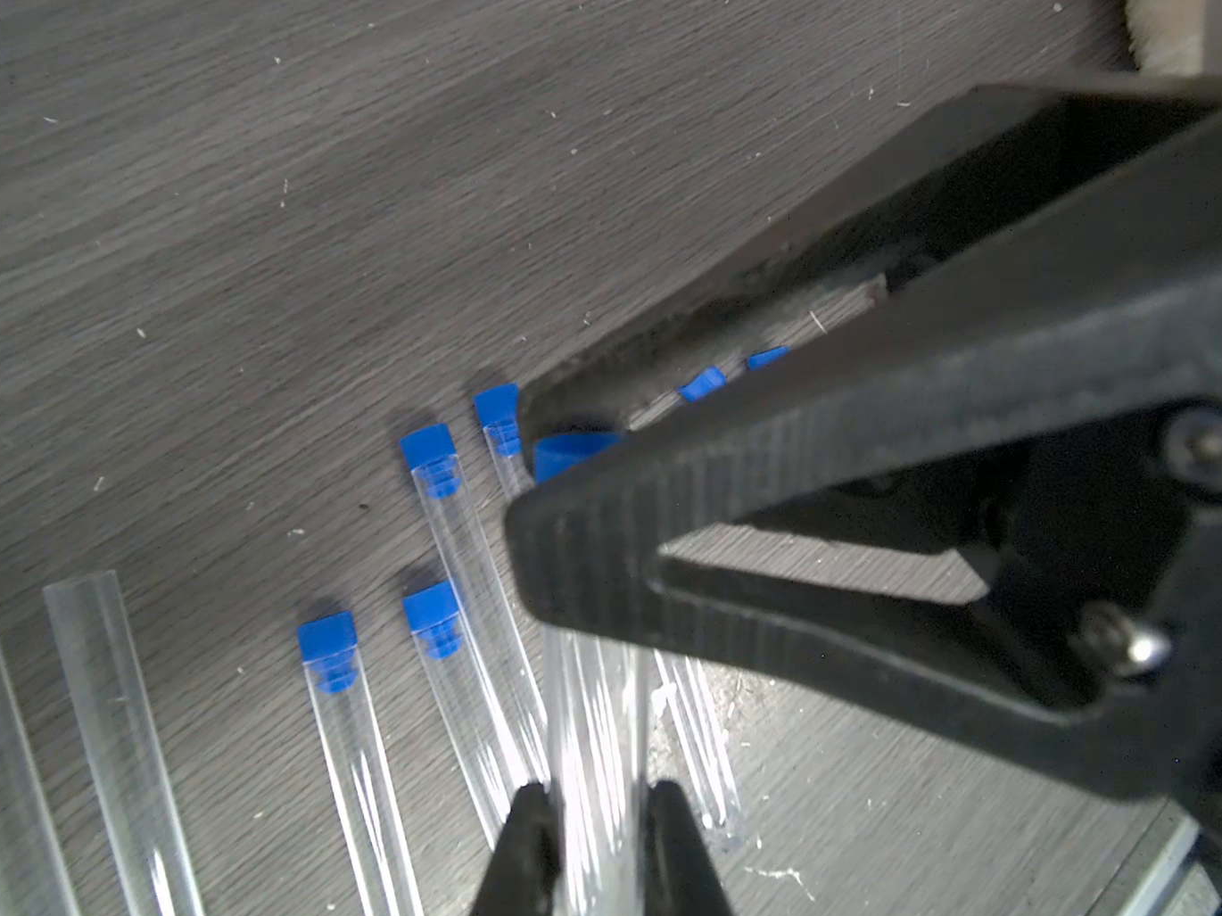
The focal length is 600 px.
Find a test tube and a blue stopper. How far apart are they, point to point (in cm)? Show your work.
Test tube: at (86, 608), depth ~ 16.6 cm
Blue stopper: at (331, 635), depth ~ 18.1 cm
Gap across the image ~ 6.3 cm
Depth gap = 18.1 - 16.6 = 1.5 cm
Total distance = sqrt(gap across the image**2 + depth gap**2) = sqrt(6.3**2 + 1.5**2) = 6.5 cm
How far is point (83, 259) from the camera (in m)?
0.174
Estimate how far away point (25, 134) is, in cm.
17.3
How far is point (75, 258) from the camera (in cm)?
17.4
